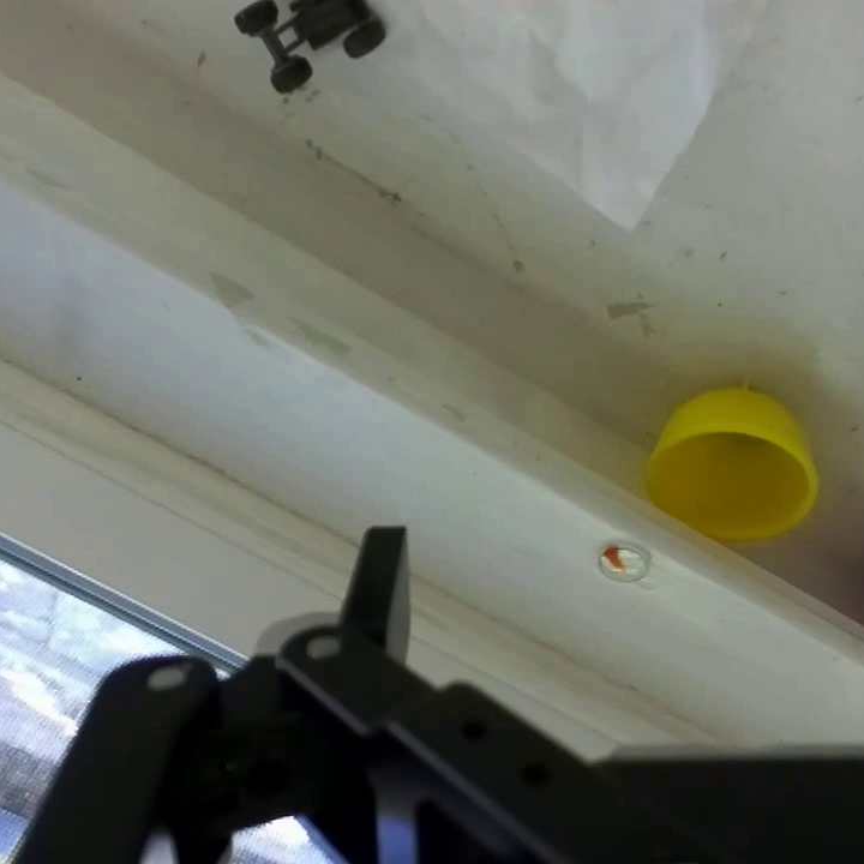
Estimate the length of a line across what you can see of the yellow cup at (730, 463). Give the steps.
Actual size ≈ 6.0 cm
Edge pixels: (664, 423), (810, 511)
Size in pixels = sqrt((810 - 664)^2 + (511 - 423)^2) = 170 px
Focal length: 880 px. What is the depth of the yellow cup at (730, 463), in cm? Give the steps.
Distance from the camera = focal length * actual size / size in pixels = 880 * 6.0 / 170 = 31.1 cm
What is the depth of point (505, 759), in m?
0.09
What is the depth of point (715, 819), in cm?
8.4
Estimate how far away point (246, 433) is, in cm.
30.3
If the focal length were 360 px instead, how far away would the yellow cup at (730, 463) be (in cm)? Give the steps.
Distance from the camera = focal length * actual size / size in pixels = 360 * 6.0 / 170 = 12.7 cm
